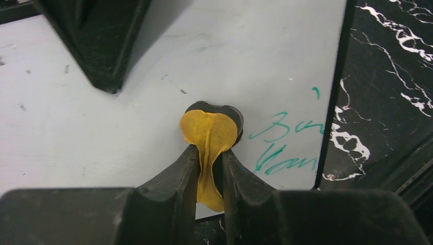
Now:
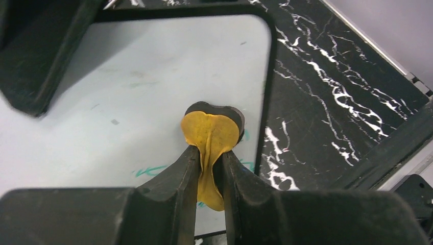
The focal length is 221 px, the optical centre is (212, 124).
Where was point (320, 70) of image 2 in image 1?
[377, 14]
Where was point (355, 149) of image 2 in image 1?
[431, 98]
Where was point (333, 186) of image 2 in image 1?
[407, 140]
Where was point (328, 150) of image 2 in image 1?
[397, 102]
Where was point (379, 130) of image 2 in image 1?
out of view
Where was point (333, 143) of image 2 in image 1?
[402, 94]
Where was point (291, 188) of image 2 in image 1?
[357, 148]
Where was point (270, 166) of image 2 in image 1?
[331, 127]
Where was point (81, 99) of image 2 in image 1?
[152, 71]
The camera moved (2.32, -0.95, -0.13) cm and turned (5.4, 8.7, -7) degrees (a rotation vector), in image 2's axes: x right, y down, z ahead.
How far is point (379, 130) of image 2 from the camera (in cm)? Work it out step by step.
Match in image 1: out of view, so can't triangulate
Depth ~ 29.8 cm
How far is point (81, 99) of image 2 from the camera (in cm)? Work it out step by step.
Match in image 1: (152, 71)
Lens distortion: small
Corrected for the turn = (152, 71) rotated by (-5.4, -8.7, 7) degrees = (122, 81)
Shift in x = 122 - 81 = 41 px
Pixels from centre = 122 - 212 = -90 px
Depth = (focal length * move right - pixels from centre * move ahead) / shift = (221 * 2.32 - (-90) * (-0.13)) / 41 = (512.72 - 11.7) / 41 = 501.02 / 41 = 12.2 cm
